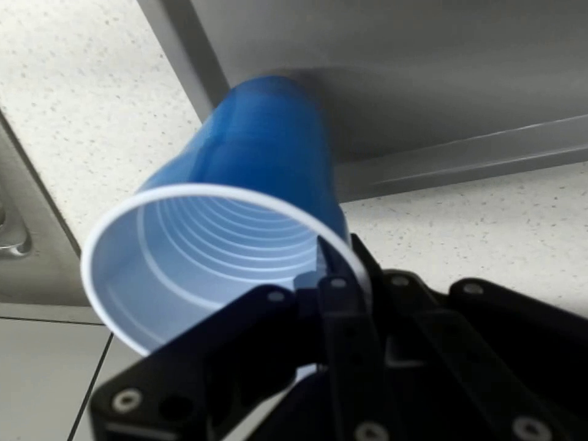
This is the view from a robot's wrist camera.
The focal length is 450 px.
closest to cam between point x=444, y=228 and point x=188, y=304? -> Point x=188, y=304.
closest to cam between point x=566, y=289 and point x=261, y=78? -> Point x=261, y=78.
closest to cam between point x=192, y=181 and point x=119, y=198? -> Point x=192, y=181.
